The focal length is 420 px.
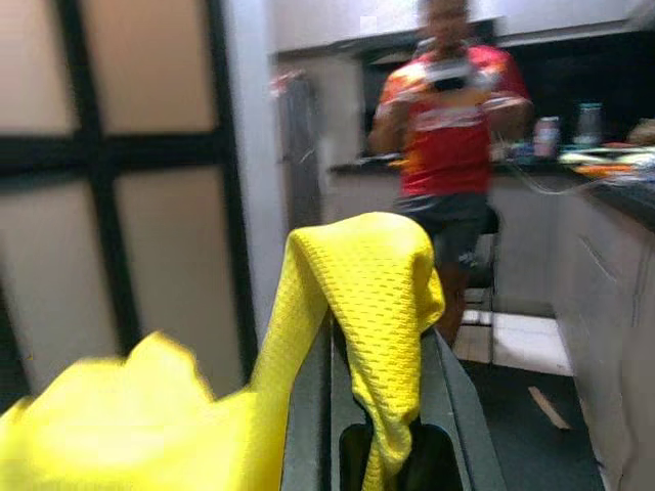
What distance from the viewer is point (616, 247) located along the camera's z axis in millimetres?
1025

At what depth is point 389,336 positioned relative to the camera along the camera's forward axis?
0.07 m

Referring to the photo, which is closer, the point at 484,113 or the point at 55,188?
the point at 55,188

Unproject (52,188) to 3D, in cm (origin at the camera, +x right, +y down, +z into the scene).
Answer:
(-53.4, -9.6, 80.1)

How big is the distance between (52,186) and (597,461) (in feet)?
5.11

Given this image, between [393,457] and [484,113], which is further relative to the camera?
[484,113]

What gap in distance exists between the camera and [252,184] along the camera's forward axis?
116.7cm

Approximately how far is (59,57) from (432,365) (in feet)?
3.17

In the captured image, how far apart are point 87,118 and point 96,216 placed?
0.20 metres

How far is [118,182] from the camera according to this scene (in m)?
0.88

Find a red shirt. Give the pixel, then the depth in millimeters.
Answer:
(450, 122), 1389 millimeters

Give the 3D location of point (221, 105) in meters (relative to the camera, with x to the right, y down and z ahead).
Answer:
(-0.268, -0.335, 1.048)

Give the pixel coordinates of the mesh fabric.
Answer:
[375,307]

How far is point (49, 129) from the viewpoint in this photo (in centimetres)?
78.8

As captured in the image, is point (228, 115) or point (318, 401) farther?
point (228, 115)

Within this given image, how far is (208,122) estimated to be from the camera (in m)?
1.03

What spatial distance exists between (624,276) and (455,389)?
1104 mm

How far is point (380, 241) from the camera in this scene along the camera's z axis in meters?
0.08

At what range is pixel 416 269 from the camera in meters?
0.08
